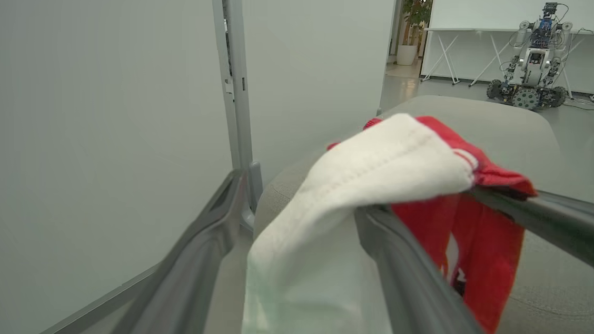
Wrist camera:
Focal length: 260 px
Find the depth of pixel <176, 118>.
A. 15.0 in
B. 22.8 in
B
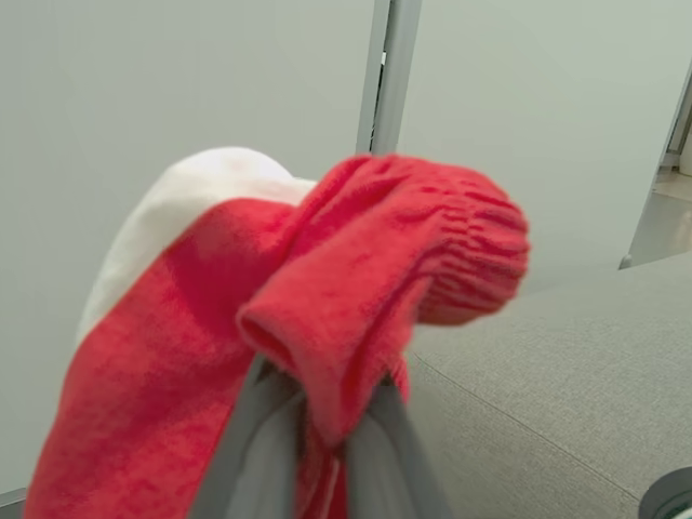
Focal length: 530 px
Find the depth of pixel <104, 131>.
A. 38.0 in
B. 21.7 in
B
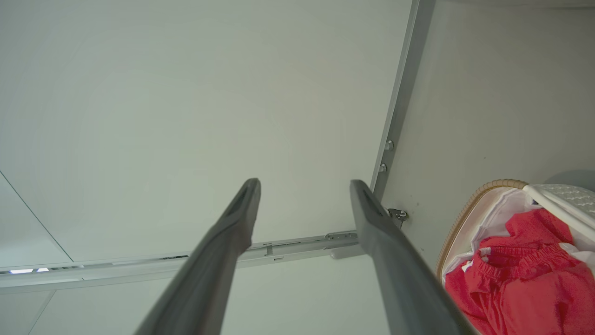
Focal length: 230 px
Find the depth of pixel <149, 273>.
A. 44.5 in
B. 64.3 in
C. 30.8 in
C
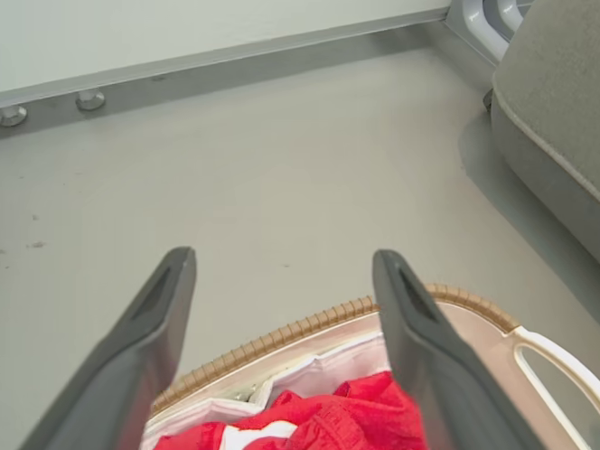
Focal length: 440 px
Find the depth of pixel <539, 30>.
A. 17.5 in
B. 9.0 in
A
